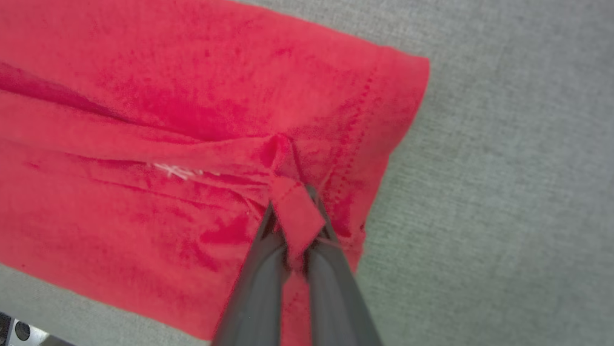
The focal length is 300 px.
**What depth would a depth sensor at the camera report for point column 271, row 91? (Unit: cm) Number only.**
10.6

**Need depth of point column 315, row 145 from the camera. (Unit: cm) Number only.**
10.6

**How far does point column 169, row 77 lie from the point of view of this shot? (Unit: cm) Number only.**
10.6

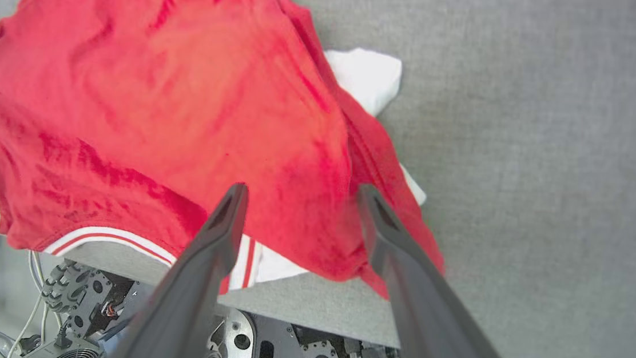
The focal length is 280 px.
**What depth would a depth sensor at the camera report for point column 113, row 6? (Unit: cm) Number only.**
17.0

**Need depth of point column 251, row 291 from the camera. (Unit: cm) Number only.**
20.4

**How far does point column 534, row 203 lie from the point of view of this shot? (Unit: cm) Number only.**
15.0

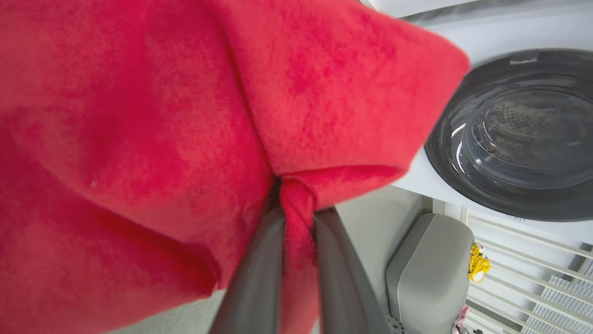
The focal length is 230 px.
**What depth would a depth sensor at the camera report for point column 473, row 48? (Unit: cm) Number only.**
49.7

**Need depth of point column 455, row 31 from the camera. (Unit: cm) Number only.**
45.7

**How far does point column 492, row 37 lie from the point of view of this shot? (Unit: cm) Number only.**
46.7

